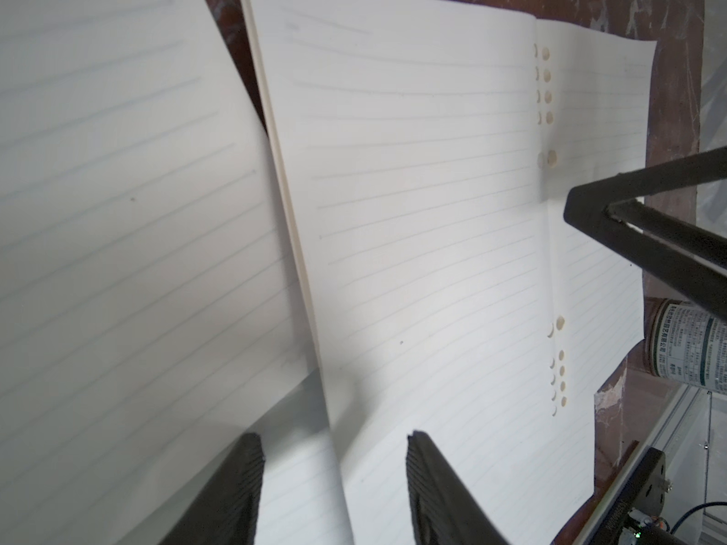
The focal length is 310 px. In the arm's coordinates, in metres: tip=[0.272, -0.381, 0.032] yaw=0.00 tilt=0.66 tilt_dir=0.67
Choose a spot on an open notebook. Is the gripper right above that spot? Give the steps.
Open notebook: pixel (421, 239)
Where the gripper would land: (312, 425)
Gap right in the picture ≈ 0.045 m
Gap up in the picture ≈ 0.060 m
Picture right, in the arm's axes = (cos(yaw), sin(yaw)) = (cos(0.00), sin(0.00)) = (1.000, 0.000)
Picture up, in the arm's axes = (-sin(yaw), cos(yaw)) = (0.000, 1.000)
Move = gap right · picture right + gap up · picture up = 0.045 · (1.000, 0.000) + 0.060 · (0.000, 1.000) = (0.045, 0.060) m
Goal = tip + move = (0.272, -0.381) + (0.045, 0.060) = (0.317, -0.321) m
Length of the move = √(0.045² + 0.060²) = 0.075 m
Lined up (within 0.02 m)? 0.075 ≥ 0.02, so no
